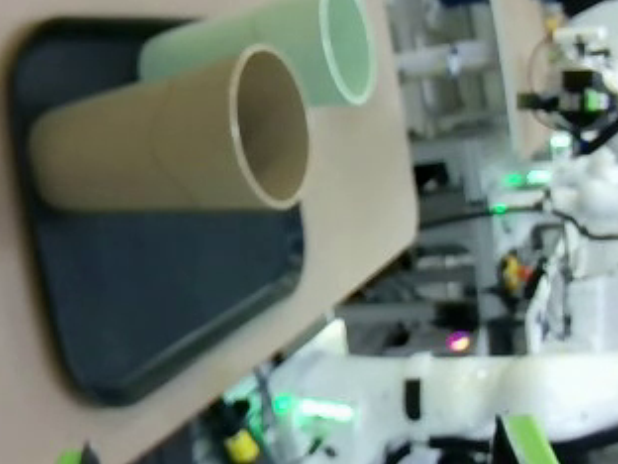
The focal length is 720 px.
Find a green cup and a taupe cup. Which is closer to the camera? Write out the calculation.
Green cup: at (315, 26), depth ~ 44.7 cm
Taupe cup: at (214, 135), depth ~ 34.8 cm
Depths: 34.8 < 44.7
Closer: taupe cup
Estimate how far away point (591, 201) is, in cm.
212.9
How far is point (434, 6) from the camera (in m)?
3.553
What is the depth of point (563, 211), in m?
2.187
